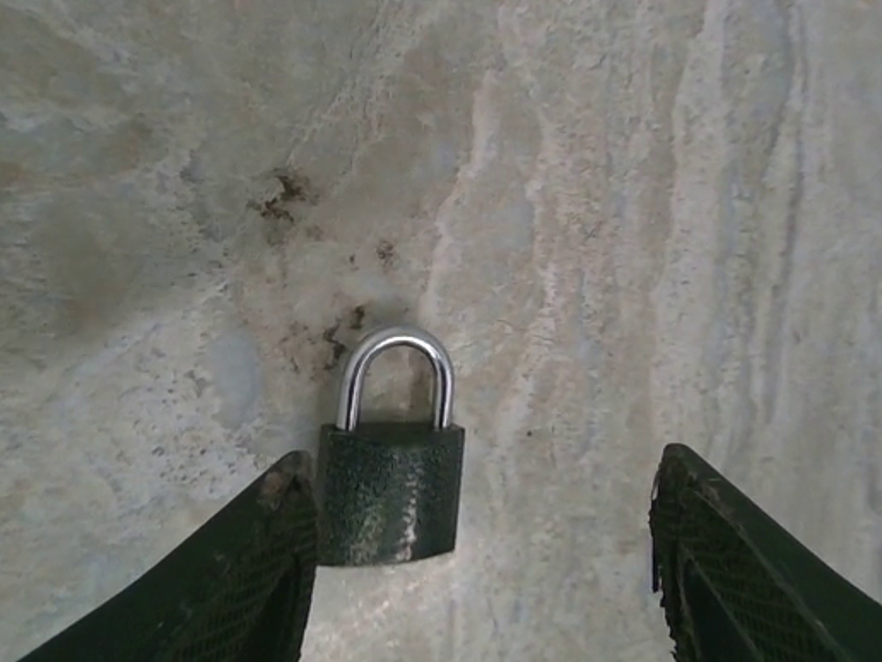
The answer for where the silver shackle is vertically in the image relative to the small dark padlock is up.
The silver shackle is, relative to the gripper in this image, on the left.
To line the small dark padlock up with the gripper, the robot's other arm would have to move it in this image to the right.
